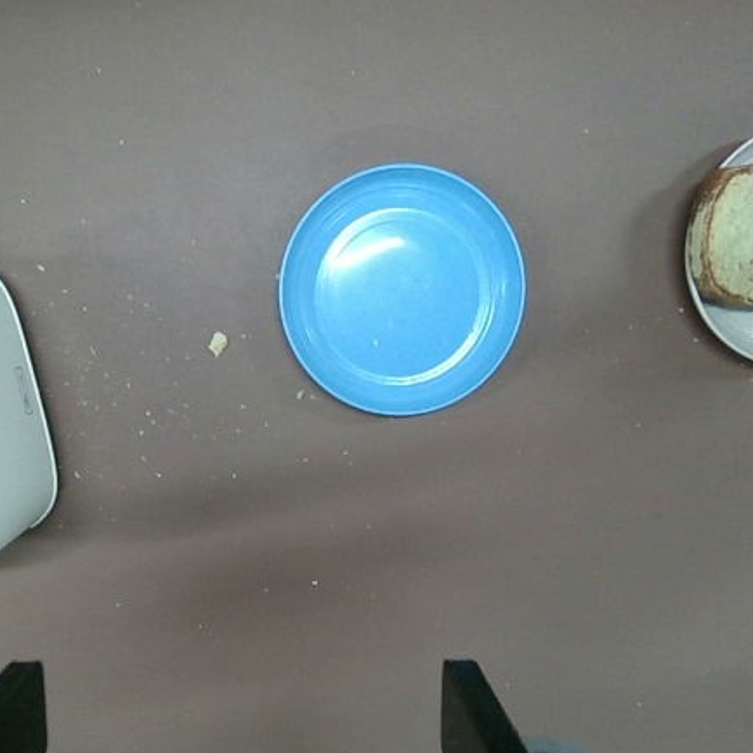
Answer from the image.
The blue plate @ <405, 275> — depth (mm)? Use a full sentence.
The blue plate @ <405, 275> has a depth from the camera of 552 mm.
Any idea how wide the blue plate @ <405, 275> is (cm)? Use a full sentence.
To fit around the blue plate @ <405, 275>, the fingers should spread 19.8 cm.
